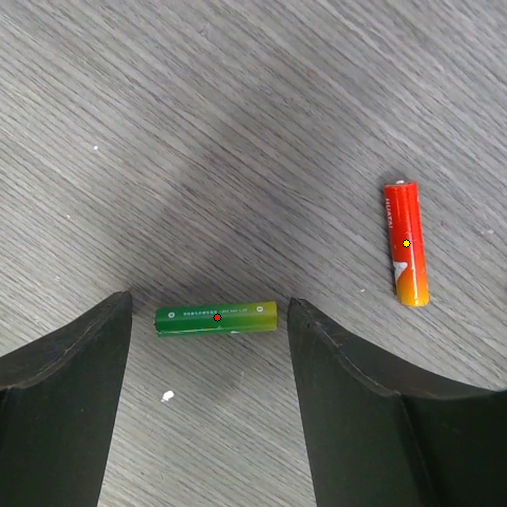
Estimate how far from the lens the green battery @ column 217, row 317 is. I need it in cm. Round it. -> Approximately 15 cm.
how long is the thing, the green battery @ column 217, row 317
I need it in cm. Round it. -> Approximately 4 cm.
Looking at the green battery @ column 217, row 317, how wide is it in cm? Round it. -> Approximately 1 cm.
